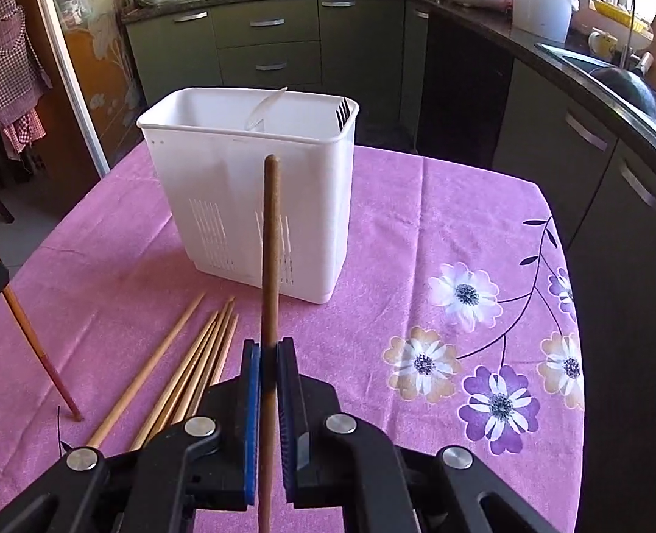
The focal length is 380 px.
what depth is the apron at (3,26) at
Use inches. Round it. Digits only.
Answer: 26
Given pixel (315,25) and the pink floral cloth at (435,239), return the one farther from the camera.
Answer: pixel (315,25)
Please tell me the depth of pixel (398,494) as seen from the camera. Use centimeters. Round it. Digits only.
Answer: 6
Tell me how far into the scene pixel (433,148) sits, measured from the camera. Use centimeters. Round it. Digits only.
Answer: 147
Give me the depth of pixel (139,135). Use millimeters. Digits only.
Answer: 1564
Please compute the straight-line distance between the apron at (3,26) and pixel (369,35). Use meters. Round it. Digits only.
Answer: 1.48
